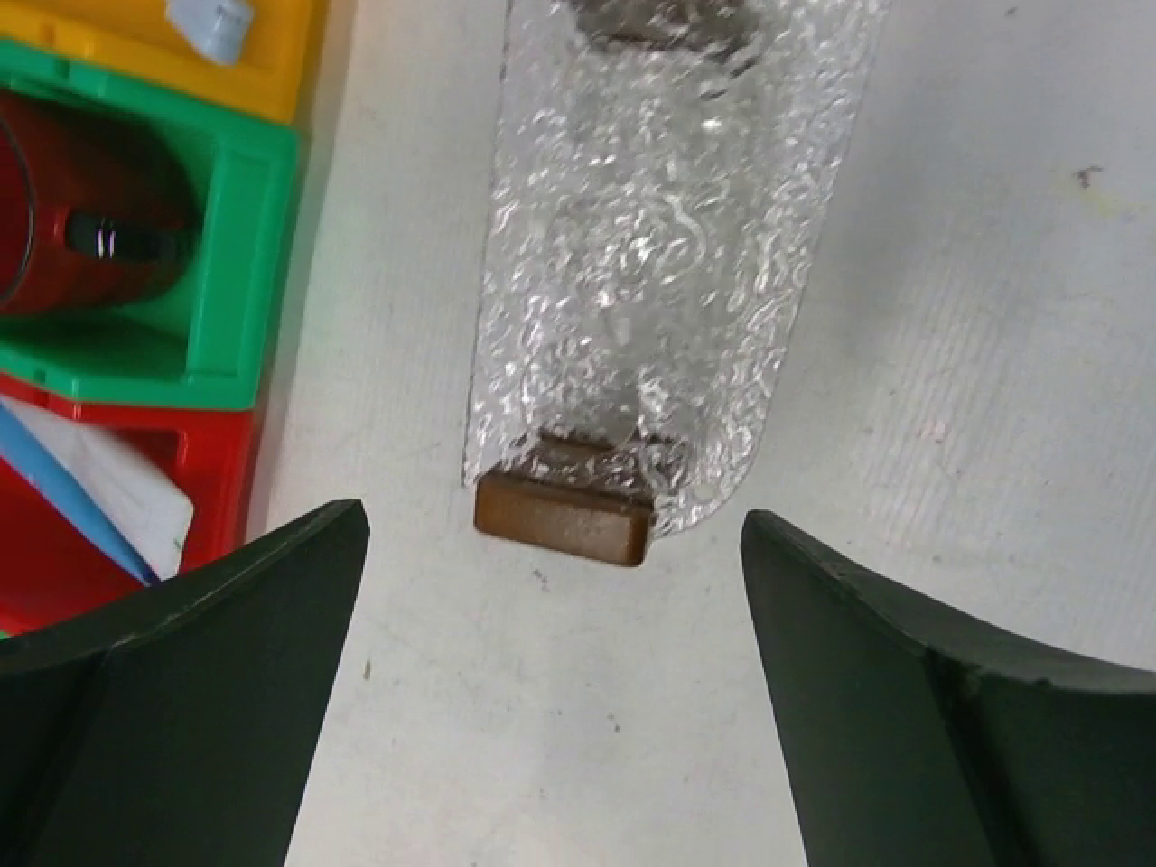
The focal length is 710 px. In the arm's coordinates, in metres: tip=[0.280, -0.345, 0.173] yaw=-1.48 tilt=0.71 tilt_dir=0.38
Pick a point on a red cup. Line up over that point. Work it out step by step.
Red cup: pixel (98, 215)
Where the gripper would land: (656, 408)
Gap right in the picture ≈ -0.196 m
Gap up in the picture ≈ 0.074 m
Picture right, in the arm's axes = (cos(yaw), sin(yaw)) = (cos(-1.48), sin(-1.48)) = (0.091, -0.996)
Picture up, in the arm's axes = (-sin(yaw), cos(yaw)) = (0.996, 0.091)
Move = gap right * picture right + gap up * picture up = -0.196 * (0.091, -0.996) + 0.074 * (0.996, 0.091) = (0.056, 0.202) m
Goal = tip + move = (0.280, -0.345) + (0.056, 0.202) = (0.336, -0.143) m
Length of the move = sqrt(0.056^2 + 0.202^2) = 0.210 m
Lined up already (within 0.02 m)? 0.210 >= 0.02, so no
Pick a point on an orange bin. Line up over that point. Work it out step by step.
Orange bin: pixel (127, 37)
Where the gripper would land: (656, 408)
Gap right in the picture ≈ -0.175 m
Gap up in the picture ≈ 0.132 m
Picture right, in the arm's axes = (cos(yaw), sin(yaw)) = (cos(-1.48), sin(-1.48)) = (0.091, -0.996)
Picture up, in the arm's axes = (-sin(yaw), cos(yaw)) = (0.996, 0.091)
Move = gap right * picture right + gap up * picture up = -0.175 * (0.091, -0.996) + 0.132 * (0.996, 0.091) = (0.116, 0.186) m
Goal = tip + move = (0.280, -0.345) + (0.116, 0.186) = (0.396, -0.159) m
Length of the move = sqrt(0.116^2 + 0.186^2) = 0.219 m
Lined up already (within 0.02 m)? 0.219 >= 0.02, so no
